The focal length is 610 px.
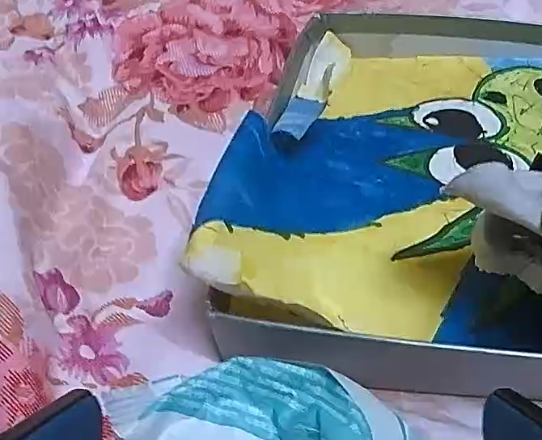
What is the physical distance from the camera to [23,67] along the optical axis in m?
0.392

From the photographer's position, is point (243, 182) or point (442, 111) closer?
point (243, 182)

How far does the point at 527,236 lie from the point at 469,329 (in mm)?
44

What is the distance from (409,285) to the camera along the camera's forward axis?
250 mm

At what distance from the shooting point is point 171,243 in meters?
0.282

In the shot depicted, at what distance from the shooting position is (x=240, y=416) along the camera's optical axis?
15.2 cm

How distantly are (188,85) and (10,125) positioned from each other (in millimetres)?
161

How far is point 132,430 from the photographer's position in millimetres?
154

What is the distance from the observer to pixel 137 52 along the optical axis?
1.422 feet

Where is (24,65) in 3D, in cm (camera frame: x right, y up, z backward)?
(-17.5, 11.1, -39.6)

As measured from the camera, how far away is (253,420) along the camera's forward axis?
0.151m

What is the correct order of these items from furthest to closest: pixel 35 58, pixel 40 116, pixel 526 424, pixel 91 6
pixel 91 6
pixel 35 58
pixel 40 116
pixel 526 424

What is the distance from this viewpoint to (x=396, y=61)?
38.3 cm

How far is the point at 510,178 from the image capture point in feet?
0.641

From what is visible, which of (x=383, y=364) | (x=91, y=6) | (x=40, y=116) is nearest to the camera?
(x=383, y=364)

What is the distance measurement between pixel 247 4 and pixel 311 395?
383 mm

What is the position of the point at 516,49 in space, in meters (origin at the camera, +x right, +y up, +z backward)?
(0.162, 0.115, -0.368)

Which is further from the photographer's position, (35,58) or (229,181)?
(35,58)

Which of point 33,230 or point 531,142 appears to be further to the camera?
point 531,142

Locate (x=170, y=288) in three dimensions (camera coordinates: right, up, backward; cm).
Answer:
(-4.4, -2.9, -26.0)

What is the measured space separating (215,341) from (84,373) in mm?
53

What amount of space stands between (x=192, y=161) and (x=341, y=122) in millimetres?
88
